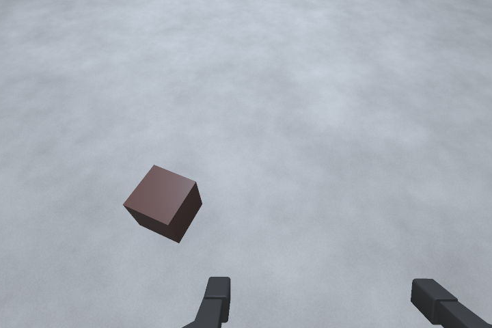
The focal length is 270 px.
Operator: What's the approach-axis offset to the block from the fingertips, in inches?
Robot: I'd say 1.4 inches.
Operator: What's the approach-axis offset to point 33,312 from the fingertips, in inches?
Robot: I'd say 0.9 inches.
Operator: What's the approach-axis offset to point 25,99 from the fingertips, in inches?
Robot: I'd say 5.5 inches.
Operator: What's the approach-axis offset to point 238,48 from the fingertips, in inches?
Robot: I'd say 7.9 inches.
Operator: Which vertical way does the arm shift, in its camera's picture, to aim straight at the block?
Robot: Up, in the image.
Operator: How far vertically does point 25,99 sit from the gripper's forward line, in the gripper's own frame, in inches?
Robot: Looks like 4.0 inches up.
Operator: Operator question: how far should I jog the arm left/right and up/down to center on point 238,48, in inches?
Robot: Jog 1.8 inches left and 6.5 inches up.
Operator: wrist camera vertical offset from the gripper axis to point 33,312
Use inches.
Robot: Go 1.1 inches down.
